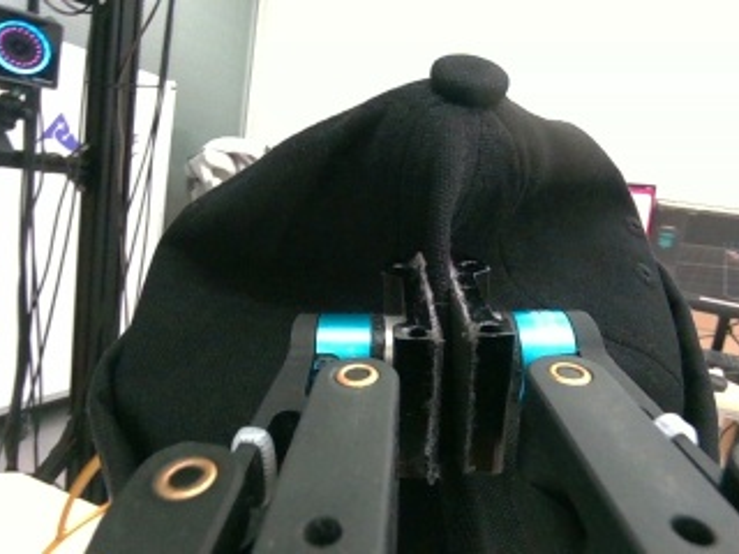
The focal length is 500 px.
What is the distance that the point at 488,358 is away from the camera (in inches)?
3.23

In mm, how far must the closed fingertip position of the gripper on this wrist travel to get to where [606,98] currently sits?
2713

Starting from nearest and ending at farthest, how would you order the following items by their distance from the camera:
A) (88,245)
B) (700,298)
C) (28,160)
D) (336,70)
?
(28,160), (88,245), (700,298), (336,70)

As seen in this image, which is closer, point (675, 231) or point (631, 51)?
point (675, 231)

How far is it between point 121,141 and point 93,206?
0.167m

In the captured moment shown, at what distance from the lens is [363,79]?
2876mm

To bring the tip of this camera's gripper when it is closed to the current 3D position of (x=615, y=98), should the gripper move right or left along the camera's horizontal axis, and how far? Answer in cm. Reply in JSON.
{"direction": "right", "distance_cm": 118.1}

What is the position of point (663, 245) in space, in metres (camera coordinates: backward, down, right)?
(-1.601, -0.101, 0.954)

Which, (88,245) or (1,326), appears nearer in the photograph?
(88,245)

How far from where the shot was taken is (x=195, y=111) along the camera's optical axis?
2832 mm

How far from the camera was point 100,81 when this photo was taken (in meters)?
1.139

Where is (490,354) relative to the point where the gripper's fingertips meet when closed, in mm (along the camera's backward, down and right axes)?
(30, 6, 9)

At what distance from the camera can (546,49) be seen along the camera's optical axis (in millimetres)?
2490

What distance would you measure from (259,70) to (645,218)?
8.105ft

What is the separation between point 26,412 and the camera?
1.102 meters

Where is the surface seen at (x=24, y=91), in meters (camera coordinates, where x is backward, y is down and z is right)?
(-1.013, -0.374, -0.694)

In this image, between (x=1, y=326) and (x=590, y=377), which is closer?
(x=590, y=377)

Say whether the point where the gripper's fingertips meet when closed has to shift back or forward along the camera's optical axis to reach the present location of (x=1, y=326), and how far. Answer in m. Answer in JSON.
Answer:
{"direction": "forward", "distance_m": 1.671}

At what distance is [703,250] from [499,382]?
1800 millimetres

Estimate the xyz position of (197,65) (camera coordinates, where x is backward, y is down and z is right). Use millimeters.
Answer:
(-2770, -1166, -948)

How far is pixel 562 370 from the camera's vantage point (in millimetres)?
72

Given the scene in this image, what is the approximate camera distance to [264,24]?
3.083 m

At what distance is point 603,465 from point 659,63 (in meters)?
2.810

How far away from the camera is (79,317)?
124.1 cm

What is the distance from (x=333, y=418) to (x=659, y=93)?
2785mm

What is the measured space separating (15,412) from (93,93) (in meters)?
0.721

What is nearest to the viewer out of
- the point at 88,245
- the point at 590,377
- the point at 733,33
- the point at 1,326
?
the point at 590,377
